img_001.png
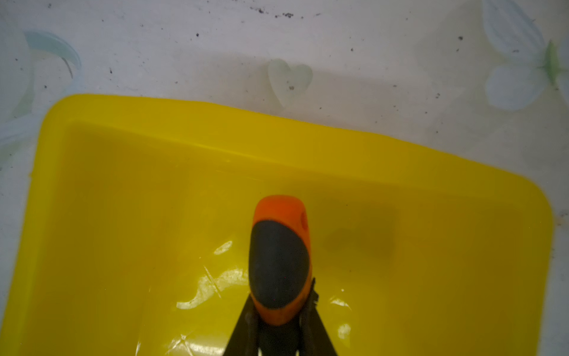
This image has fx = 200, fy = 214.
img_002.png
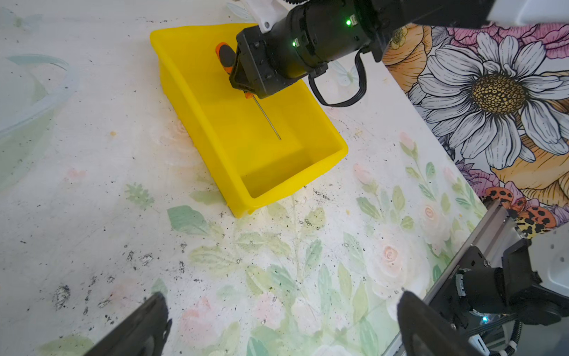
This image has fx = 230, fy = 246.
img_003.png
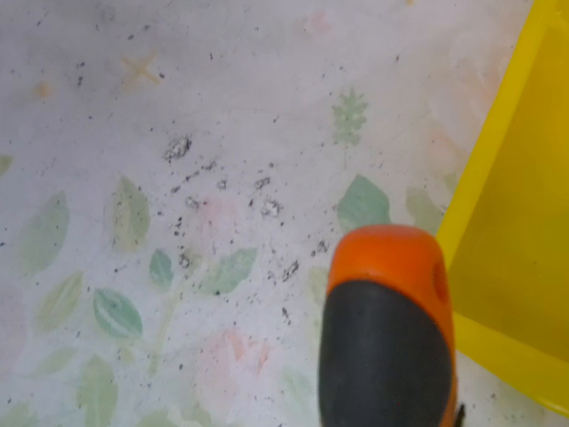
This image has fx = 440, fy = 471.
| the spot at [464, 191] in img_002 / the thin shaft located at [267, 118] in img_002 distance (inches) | 19.5 |
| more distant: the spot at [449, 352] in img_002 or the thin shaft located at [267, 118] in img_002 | thin shaft located at [267, 118] in img_002 |
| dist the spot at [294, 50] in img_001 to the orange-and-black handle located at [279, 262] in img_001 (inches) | 5.5 |
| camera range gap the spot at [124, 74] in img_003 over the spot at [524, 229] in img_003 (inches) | 3.7 |
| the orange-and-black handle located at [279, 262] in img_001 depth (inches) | 2.8 |
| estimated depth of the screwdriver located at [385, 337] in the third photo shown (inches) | 2.7 |
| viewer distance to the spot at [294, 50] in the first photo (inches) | 5.9 |
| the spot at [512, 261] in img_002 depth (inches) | 12.9 |
